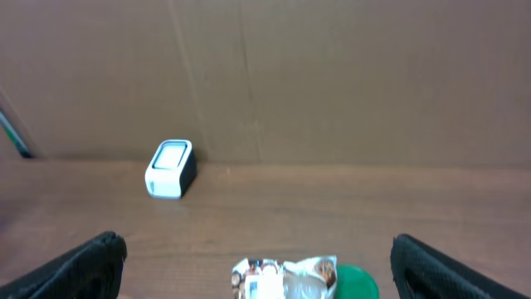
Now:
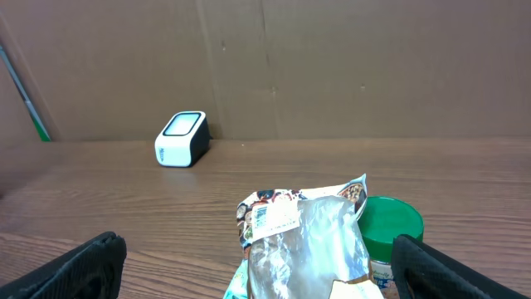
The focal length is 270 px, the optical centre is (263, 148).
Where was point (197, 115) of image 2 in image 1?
[184, 145]
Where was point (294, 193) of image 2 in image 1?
[279, 264]
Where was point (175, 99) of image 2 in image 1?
[160, 125]
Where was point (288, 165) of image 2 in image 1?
[271, 198]
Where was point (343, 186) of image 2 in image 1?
[318, 259]
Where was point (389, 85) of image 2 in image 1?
[362, 120]
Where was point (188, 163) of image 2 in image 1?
[179, 195]
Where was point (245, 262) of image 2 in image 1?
out of view
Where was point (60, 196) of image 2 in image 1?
[57, 234]
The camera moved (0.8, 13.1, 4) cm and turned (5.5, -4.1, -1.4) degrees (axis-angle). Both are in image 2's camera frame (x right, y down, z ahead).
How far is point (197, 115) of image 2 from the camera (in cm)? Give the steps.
Same point in image 1: (184, 145)
Lens distortion: small
With the camera's turn undone = (184, 145) rotated by (-5.5, 4.1, 1.4) degrees = (204, 169)
Disparity in y = 169 − 115 = 54 px
Pixels from centre = 169 − 148 = 21 px
Depth = (focal length × move down − pixels from centre × move ahead) ÷ disparity = (270 × 13.1 − 21 × 4) ÷ 54 = (3537 − 84) ÷ 54 = 3453 ÷ 54 = 63.9 cm
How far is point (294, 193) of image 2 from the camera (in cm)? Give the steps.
Same point in image 1: (279, 264)
Lens distortion: small
With the camera's turn undone = (279, 264) rotated by (-5.5, 4.1, 1.4) degrees = (296, 298)
Disparity in y = 298 − 193 = 105 px
Pixels from centre = 298 − 148 = 150 px
Depth = (focal length × move down − pixels from centre × move ahead) ÷ disparity = (270 × 13.1 − 150 × 4) ÷ 105 = (3537 − 600) ÷ 105 = 2937 ÷ 105 = 28.0 cm
